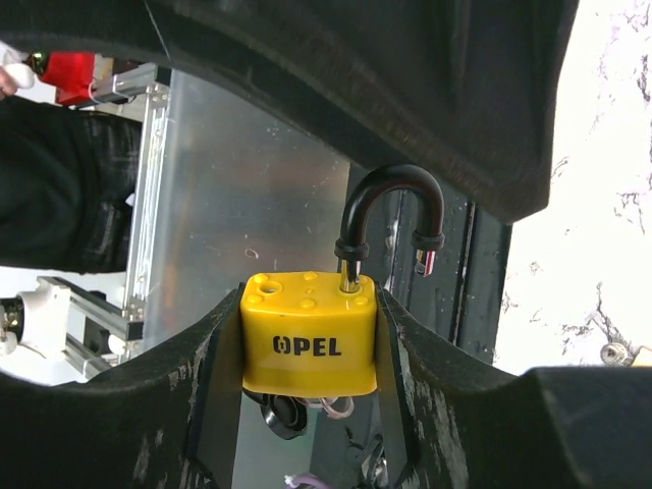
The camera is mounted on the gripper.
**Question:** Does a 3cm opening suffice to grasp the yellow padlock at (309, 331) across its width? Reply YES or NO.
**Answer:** NO

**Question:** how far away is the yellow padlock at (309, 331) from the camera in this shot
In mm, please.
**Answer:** It's roughly 122mm from the lens.

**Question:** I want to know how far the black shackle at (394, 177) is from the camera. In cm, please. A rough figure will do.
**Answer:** 11cm from the camera.

